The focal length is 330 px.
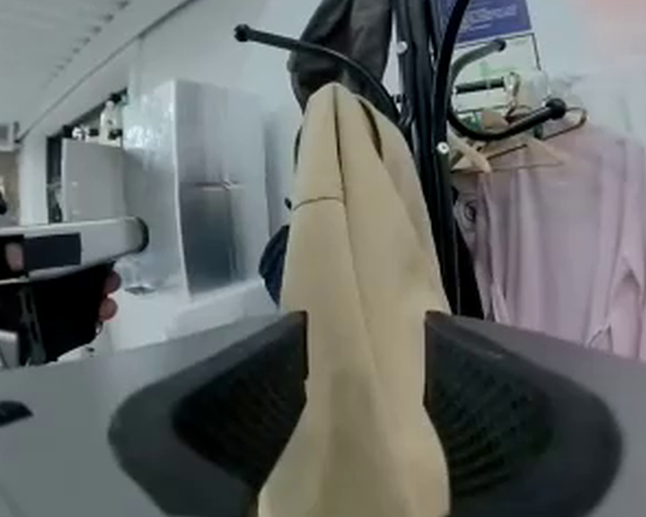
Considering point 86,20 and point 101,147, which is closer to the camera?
point 101,147

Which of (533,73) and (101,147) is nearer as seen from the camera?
(533,73)

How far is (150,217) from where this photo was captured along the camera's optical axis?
106.8cm

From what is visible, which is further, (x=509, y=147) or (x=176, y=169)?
(x=176, y=169)

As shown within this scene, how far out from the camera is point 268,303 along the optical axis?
1199 mm

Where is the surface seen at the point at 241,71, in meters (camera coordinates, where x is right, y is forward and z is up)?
(-0.384, 1.287, 0.795)

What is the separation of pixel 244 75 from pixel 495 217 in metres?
1.17

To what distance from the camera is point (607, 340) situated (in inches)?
22.74

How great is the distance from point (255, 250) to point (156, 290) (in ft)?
1.19

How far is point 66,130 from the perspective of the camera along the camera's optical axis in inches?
130.42

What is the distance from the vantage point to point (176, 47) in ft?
5.01

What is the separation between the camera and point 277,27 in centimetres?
113.4

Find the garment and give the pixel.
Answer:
[338, 463]

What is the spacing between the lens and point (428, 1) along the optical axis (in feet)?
0.81

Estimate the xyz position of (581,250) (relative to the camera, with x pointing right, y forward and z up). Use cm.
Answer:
(56.1, 61.5, -1.8)

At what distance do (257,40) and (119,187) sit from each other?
42.68 inches

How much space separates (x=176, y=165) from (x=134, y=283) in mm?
516

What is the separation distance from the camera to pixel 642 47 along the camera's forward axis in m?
0.67
